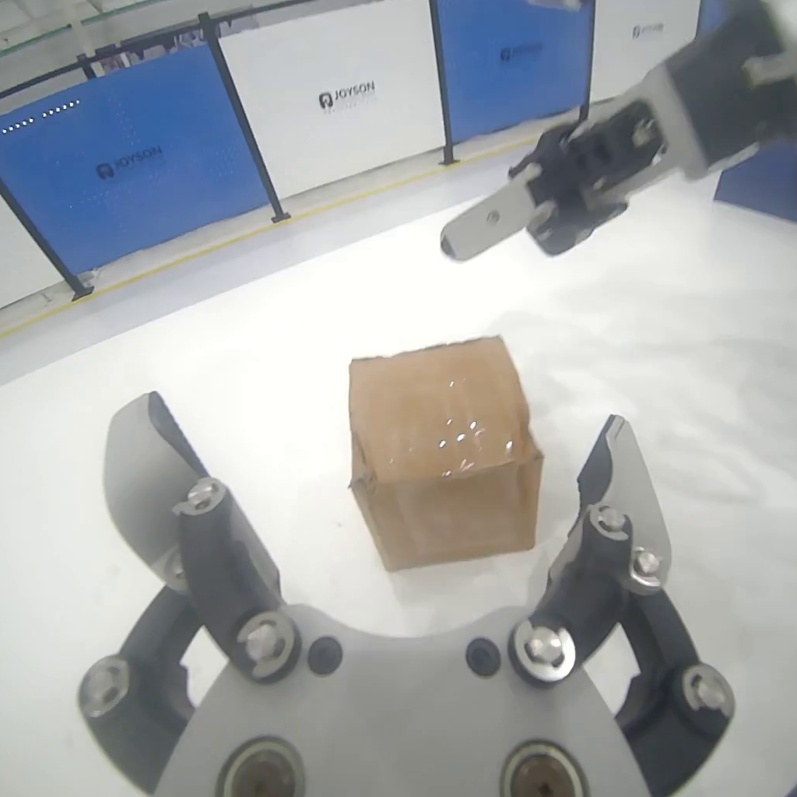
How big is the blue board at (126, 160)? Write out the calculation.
Physical size ≈ 140.6 cm
Edges: (18, 201), (236, 120)
Size in the image = √((236 - 18)² + (201 - 120)²) = 233 px
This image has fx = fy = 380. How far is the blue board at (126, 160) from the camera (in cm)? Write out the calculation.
Distance from the camera = focal length × physical size / size in the image = 380 × 140.6 / 233 = 229.3 cm
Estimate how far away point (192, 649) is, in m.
0.19
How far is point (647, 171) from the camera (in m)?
0.16
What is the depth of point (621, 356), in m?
0.28
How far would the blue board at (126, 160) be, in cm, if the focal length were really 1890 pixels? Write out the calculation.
Distance from the camera = focal length × physical size / size in the image = 1890 × 140.6 / 233 = 1140.5 cm
